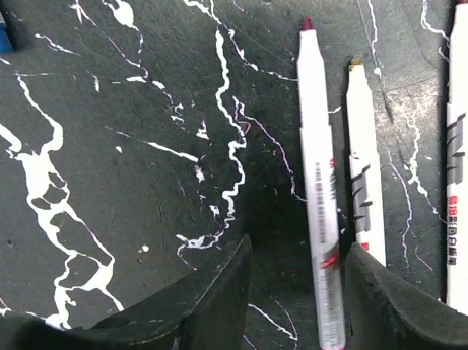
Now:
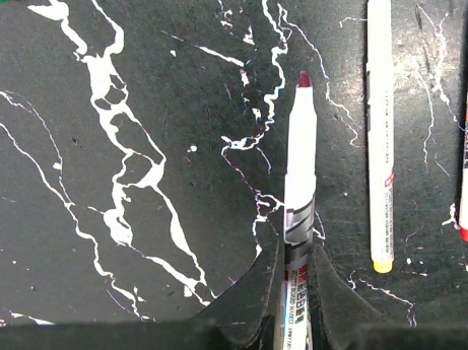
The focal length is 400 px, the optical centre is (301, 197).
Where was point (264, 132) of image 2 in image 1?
[224, 230]
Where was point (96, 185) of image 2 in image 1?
[36, 289]
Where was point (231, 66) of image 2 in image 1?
[184, 162]
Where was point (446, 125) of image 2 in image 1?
[425, 217]
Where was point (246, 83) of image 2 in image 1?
[201, 179]
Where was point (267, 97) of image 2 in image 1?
[226, 194]
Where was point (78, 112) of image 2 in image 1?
[13, 212]
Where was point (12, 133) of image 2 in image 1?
out of view
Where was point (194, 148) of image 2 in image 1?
[146, 248]
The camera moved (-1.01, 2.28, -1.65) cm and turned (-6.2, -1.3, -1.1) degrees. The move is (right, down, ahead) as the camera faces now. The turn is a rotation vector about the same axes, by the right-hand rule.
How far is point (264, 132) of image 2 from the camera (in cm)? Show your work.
In image 1: (224, 230)
Lens distortion: small
Corrected for the turn = (224, 230) rotated by (6.2, 1.3, 1.1) degrees = (233, 185)
Parallax in y = 185 - 132 = 53 px
Pixels from centre = 185 - 197 = -12 px
Depth = (focal length * move down - pixels from centre * move ahead) / parallax = (400 * 2.28 - (-12) * (-1.65)) / 53 = (912 - 19.8) / 53 = 892.2 / 53 = 16.8 cm
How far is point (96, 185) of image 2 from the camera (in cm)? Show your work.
In image 1: (36, 289)
Lens distortion: small
Corrected for the turn = (36, 289) rotated by (6.2, 1.3, 1.1) degrees = (52, 239)
Parallax in y = 239 - 185 = 54 px
Pixels from centre = 239 - 197 = 42 px
Depth = (focal length * move down - pixels from centre * move ahead) / parallax = (400 * 2.28 - 42 * (-1.65)) / 54 = (912 - (-69.3)) / 54 = 981.3 / 54 = 18.2 cm
